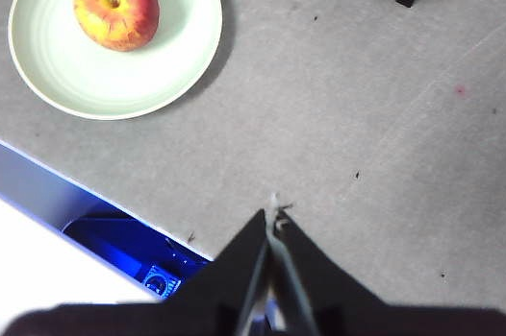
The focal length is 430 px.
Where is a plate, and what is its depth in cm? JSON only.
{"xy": [92, 81], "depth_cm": 41.2}
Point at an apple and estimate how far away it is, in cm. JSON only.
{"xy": [115, 1], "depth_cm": 37.4}
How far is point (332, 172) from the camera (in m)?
0.41
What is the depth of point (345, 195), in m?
0.40
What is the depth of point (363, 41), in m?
0.44
